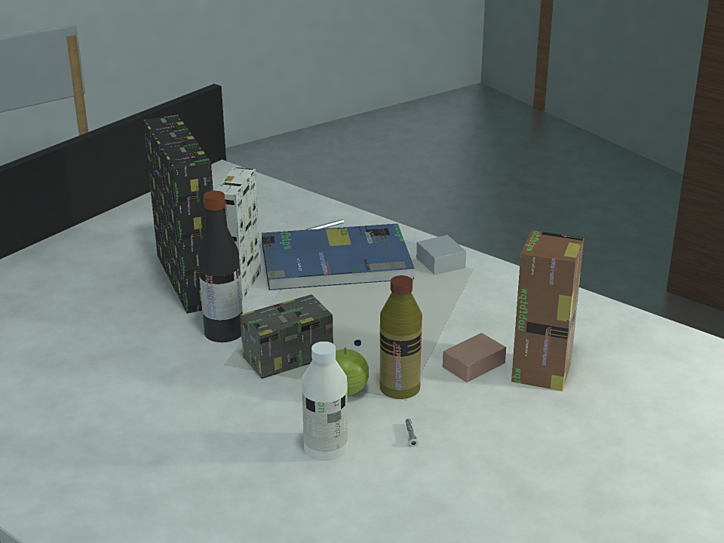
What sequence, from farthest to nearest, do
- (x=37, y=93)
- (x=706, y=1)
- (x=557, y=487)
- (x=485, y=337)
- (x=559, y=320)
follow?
(x=706, y=1)
(x=37, y=93)
(x=485, y=337)
(x=559, y=320)
(x=557, y=487)

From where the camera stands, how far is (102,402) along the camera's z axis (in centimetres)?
161.1

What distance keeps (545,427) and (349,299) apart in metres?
0.428

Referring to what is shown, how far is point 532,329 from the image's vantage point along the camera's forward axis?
1.598m

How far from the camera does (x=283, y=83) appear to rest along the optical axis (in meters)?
4.640

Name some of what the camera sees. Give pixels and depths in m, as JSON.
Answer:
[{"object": "bottle", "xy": [324, 405], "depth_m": 1.455}]

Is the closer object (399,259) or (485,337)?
(485,337)

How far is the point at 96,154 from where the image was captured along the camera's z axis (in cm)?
206.8

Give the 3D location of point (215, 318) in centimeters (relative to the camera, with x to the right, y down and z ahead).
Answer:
(-21.8, 7.0, 172.3)

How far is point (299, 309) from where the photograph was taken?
1.681 m

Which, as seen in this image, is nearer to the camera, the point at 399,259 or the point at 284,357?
the point at 284,357

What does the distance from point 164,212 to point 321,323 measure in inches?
13.73

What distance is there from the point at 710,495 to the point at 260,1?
336.4 cm

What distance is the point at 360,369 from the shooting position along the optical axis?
1.593 meters

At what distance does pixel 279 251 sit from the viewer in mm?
1945

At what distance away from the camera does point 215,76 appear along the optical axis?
444.9cm

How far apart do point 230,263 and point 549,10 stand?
336.1 centimetres

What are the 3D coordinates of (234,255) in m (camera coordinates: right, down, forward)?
(-0.185, -0.024, 1.688)
